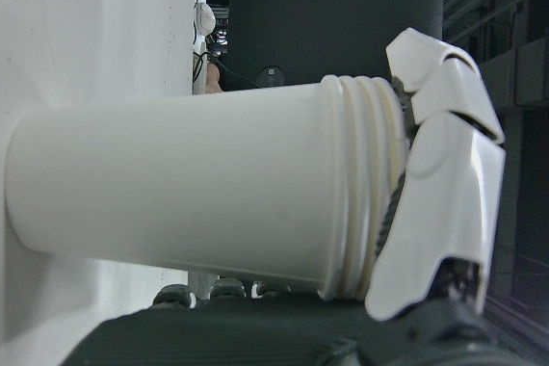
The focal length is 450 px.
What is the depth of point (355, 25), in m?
0.655
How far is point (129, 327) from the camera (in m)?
0.091
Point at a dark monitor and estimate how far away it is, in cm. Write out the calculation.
Position in the image: (312, 17)
Edges: (231, 24), (441, 16)
Apparent size = √((441 - 231)² + (24 - 16)²) = 210 px
Physical size ≈ 30.8 cm
Depth = focal length × physical size / apparent size = 450 × 30.8 / 210 = 66.0 cm
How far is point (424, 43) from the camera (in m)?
0.103
